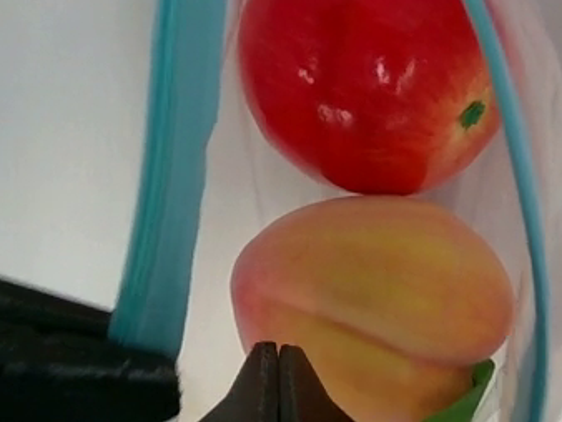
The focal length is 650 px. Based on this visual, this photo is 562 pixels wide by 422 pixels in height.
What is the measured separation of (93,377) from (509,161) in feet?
0.568

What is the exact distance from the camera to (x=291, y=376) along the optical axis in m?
0.118

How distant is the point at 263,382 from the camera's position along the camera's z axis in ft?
0.376

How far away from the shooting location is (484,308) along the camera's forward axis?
0.162m

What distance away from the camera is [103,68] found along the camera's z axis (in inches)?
11.27

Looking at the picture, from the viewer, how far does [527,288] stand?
0.755 feet

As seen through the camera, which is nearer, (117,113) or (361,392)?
(361,392)

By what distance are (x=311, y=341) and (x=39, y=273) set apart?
0.201 m

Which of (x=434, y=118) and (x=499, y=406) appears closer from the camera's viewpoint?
(x=434, y=118)

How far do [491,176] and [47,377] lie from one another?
0.181m

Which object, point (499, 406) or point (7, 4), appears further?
point (7, 4)

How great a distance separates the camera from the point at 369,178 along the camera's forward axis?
0.596 ft

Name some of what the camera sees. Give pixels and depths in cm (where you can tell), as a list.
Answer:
- zipper (177, 103)
- peach-coloured fruit (376, 309): 15.8 cm
- red round fruit (366, 45): 16.7 cm

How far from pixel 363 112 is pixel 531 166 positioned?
8.4 centimetres

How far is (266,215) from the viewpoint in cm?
26.6

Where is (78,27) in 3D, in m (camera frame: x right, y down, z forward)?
(-0.087, -0.078, 0.288)

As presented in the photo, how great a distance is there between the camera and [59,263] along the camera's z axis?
312mm

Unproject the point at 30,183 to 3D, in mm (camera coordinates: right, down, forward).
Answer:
(-119, -13, 311)
